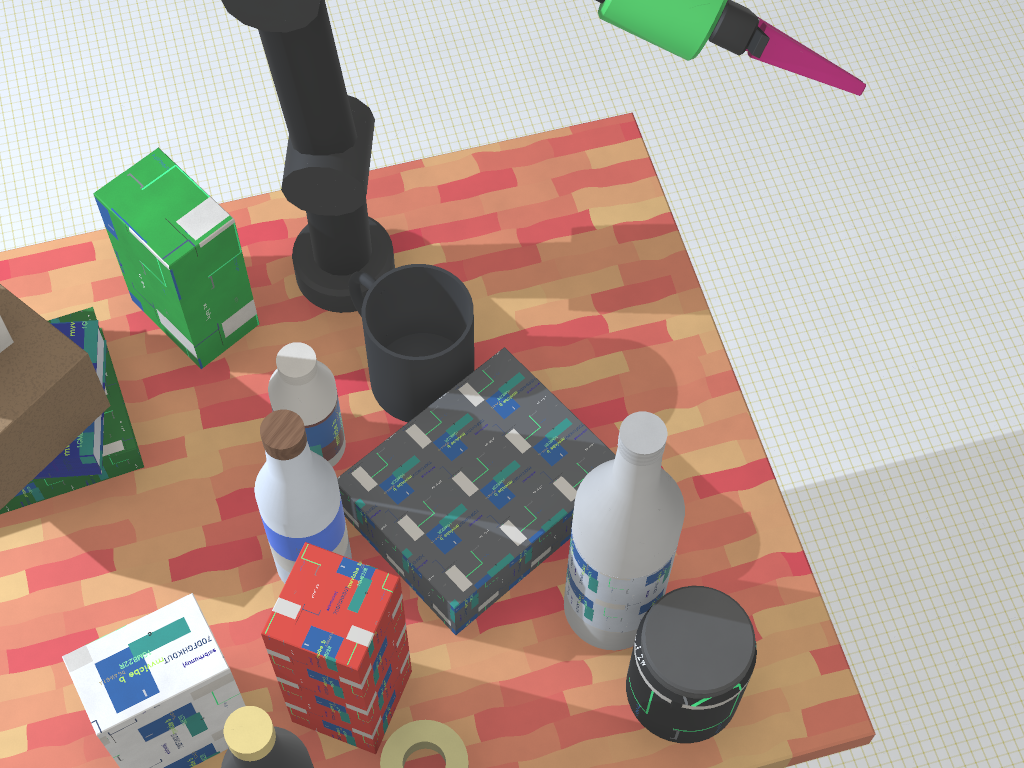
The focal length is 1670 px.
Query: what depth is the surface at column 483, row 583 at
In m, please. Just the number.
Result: 1.25
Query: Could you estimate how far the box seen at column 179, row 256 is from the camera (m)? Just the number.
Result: 1.26
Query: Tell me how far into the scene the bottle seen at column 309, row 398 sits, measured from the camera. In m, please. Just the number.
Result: 1.26
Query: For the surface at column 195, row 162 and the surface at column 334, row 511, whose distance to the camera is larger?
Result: surface at column 195, row 162
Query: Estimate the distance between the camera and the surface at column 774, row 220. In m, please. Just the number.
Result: 2.31
